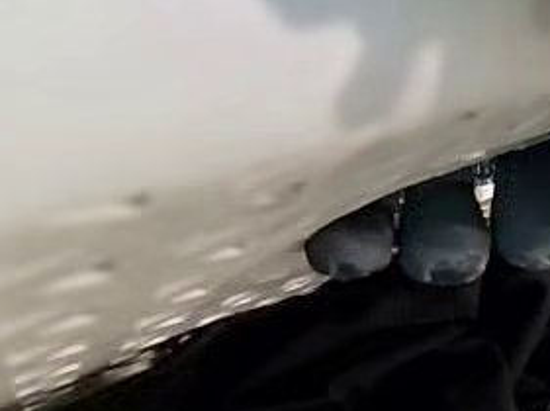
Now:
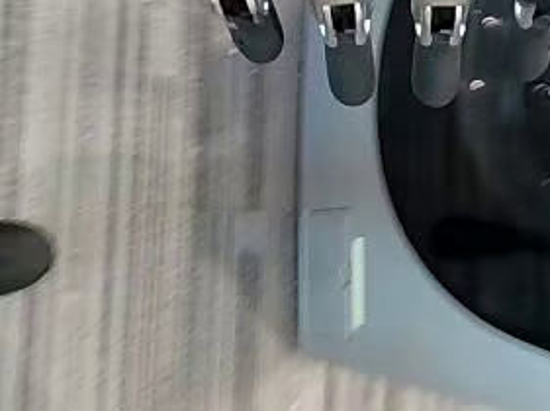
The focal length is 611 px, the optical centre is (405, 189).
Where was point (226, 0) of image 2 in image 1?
moved
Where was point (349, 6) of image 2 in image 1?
moved
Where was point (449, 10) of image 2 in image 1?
moved
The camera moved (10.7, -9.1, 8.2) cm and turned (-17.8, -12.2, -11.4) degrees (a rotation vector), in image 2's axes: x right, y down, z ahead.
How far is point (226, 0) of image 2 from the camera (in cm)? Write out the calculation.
Match in image 1: it moved, so can't triangulate
Depth by eye ~ 13.6 cm
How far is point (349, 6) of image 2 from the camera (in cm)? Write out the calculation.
Match in image 1: it moved, so can't triangulate
Depth by eye ~ 15.5 cm
